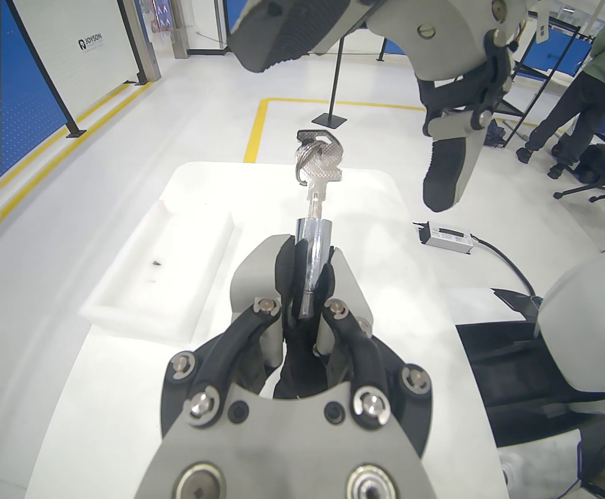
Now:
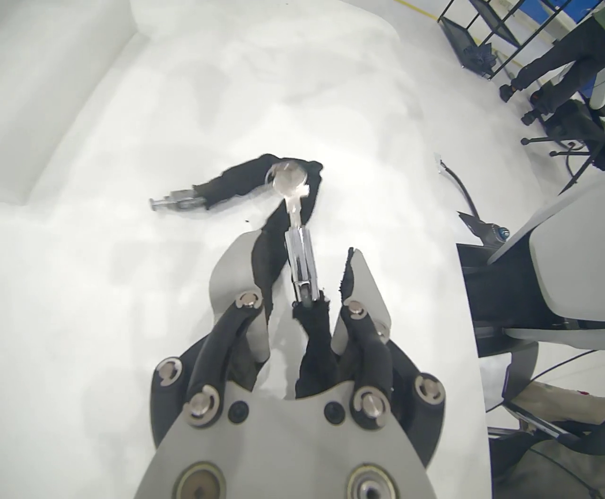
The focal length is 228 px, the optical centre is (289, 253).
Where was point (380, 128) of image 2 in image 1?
[388, 260]
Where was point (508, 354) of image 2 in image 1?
[576, 431]
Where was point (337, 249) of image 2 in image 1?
hidden
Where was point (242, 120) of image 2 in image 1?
hidden
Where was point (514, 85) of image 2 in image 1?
[529, 148]
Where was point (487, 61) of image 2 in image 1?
[495, 134]
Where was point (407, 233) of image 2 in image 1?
[418, 337]
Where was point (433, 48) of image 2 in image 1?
hidden
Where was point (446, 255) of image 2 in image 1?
[454, 351]
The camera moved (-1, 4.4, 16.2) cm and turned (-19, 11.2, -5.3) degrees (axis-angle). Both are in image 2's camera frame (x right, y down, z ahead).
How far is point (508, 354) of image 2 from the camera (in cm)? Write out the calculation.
Same point in image 1: (576, 431)
Lens distortion: too large to triangulate
Estimated depth ≈ 54.8 cm
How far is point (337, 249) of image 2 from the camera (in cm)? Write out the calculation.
Same point in image 1: hidden, so can't triangulate
Estimated depth ≈ 22.7 cm
